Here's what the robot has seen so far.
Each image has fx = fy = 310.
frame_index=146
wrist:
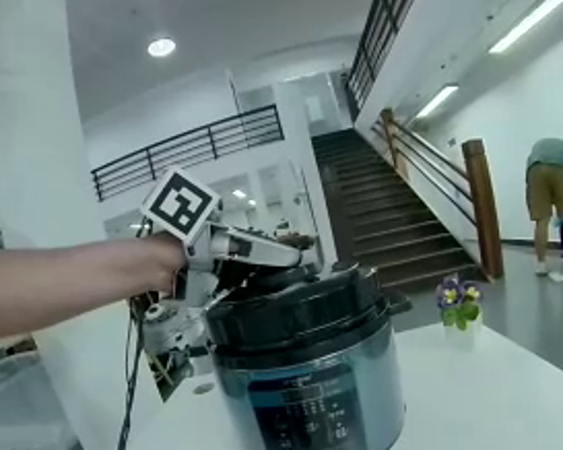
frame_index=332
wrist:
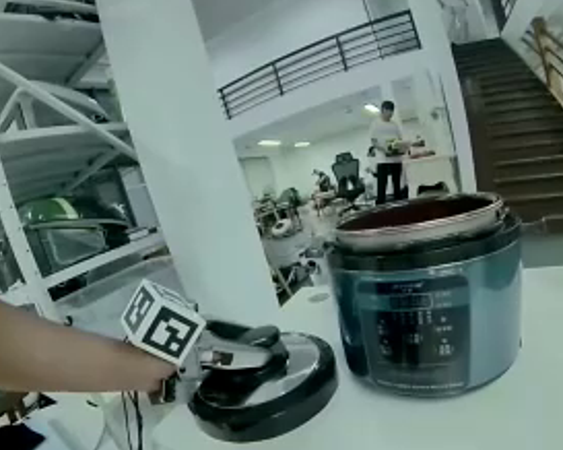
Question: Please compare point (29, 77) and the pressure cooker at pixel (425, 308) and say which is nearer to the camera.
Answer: the pressure cooker at pixel (425, 308)

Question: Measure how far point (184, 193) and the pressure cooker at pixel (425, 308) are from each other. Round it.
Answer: ~0.9 meters

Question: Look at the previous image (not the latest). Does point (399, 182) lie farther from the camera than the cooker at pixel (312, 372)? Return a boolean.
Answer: true

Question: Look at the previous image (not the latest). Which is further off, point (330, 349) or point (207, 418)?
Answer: point (207, 418)

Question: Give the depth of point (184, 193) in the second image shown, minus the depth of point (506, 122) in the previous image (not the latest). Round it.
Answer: -2.6 meters

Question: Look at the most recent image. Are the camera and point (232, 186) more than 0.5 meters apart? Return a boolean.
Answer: true

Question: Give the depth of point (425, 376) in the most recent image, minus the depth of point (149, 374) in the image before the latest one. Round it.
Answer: -0.7 meters

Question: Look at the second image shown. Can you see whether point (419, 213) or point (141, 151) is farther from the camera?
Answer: point (141, 151)

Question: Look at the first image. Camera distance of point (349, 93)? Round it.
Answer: ~6.6 meters

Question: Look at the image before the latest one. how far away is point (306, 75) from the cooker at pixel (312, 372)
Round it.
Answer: ~8.0 meters

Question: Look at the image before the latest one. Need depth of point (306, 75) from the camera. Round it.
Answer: ~7.4 meters

